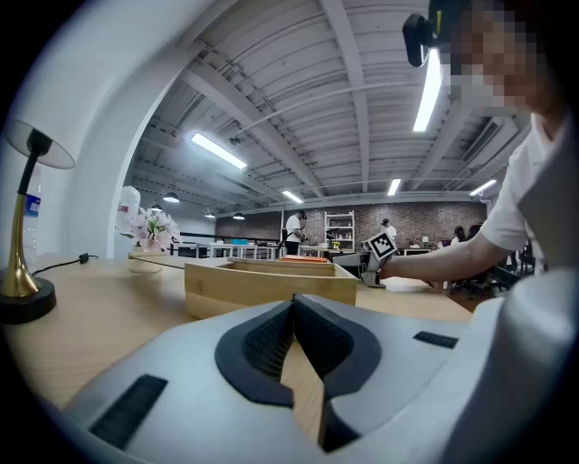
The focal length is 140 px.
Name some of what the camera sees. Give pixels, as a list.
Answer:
- container (271,283)

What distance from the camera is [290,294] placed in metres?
0.166

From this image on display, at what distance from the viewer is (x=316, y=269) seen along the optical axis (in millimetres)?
307

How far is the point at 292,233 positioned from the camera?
7.940ft

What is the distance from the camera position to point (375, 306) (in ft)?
0.753

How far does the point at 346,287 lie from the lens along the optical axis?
0.521 feet
